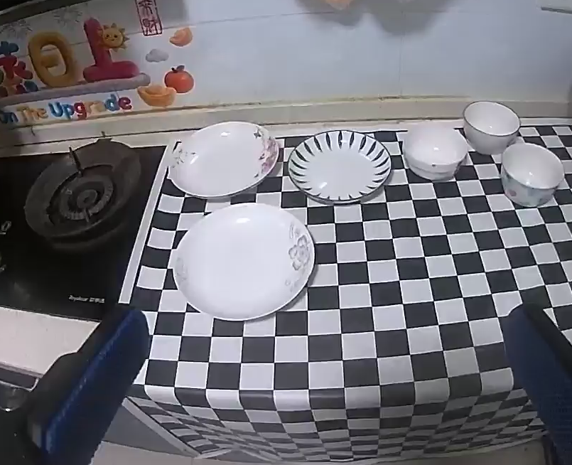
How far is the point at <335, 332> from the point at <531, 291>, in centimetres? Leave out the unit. 28.9
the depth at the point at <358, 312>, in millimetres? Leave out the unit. 577
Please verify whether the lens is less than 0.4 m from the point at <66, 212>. no
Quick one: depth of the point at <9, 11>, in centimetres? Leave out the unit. 59.8
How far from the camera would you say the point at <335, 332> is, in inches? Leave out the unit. 22.1
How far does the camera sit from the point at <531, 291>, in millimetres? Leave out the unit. 549
